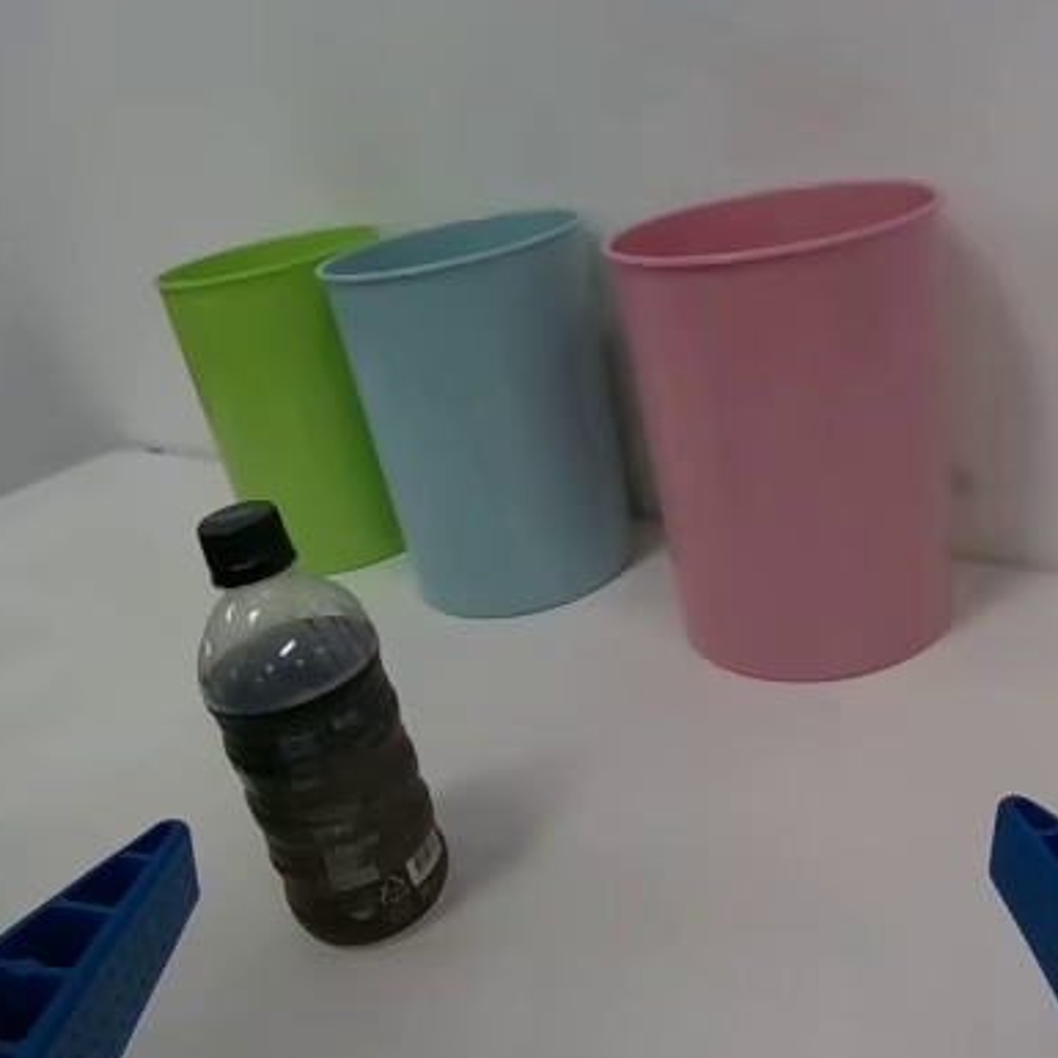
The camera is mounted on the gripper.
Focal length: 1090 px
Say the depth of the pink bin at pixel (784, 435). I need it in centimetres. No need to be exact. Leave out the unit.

50

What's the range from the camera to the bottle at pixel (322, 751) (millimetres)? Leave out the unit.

400

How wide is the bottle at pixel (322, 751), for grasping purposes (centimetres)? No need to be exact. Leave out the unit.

7

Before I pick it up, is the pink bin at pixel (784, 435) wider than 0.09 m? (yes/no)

Yes

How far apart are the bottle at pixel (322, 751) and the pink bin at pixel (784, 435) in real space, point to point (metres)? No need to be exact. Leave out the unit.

0.25

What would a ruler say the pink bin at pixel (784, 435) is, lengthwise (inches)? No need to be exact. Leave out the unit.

10

